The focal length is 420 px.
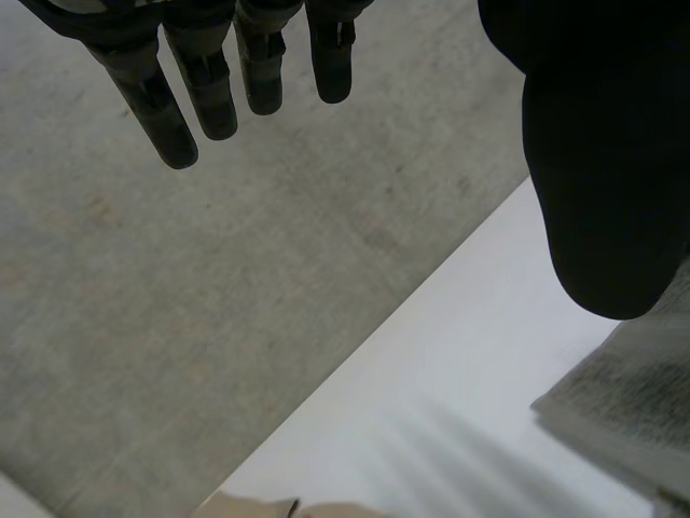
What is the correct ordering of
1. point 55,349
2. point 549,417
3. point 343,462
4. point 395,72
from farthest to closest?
point 395,72 → point 55,349 → point 343,462 → point 549,417

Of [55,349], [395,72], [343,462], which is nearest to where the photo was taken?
[343,462]

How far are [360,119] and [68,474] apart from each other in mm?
670

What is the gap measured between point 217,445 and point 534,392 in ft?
1.58

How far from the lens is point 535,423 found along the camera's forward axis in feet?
0.98

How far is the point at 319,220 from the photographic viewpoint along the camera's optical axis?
2.189ft

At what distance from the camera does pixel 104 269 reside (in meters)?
0.59

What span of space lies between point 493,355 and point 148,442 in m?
0.50

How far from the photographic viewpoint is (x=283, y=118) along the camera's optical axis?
2.139ft

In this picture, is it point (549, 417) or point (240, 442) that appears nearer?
point (549, 417)

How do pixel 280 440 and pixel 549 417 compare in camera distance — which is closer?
pixel 549 417

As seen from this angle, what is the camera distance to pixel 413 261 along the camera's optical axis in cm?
70.9

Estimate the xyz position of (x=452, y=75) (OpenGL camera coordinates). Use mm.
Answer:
(184, 325, -729)

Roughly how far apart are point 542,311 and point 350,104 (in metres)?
0.45

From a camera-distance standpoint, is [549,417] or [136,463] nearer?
[549,417]

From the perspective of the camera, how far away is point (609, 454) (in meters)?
0.24

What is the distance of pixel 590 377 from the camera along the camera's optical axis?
29.8 cm

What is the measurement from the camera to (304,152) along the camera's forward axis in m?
0.66

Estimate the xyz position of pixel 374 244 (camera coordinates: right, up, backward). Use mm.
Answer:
(46, 30, -691)

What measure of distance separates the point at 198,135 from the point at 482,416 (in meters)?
0.53

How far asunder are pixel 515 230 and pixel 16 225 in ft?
2.25

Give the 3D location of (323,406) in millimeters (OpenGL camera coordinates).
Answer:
(-31, -199, -587)

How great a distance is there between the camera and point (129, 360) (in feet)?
1.95
